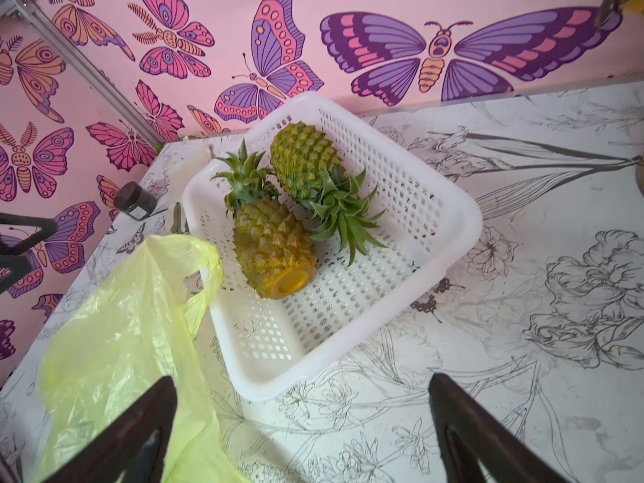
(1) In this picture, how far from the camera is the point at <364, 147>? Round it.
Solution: ~35 centimeters
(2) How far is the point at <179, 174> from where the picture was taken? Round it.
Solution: ~64 centimeters
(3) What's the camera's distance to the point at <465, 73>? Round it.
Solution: ~45 centimeters
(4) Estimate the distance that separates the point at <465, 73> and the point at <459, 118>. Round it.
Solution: ~7 centimeters
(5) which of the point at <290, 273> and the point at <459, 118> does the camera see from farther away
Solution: the point at <459, 118>
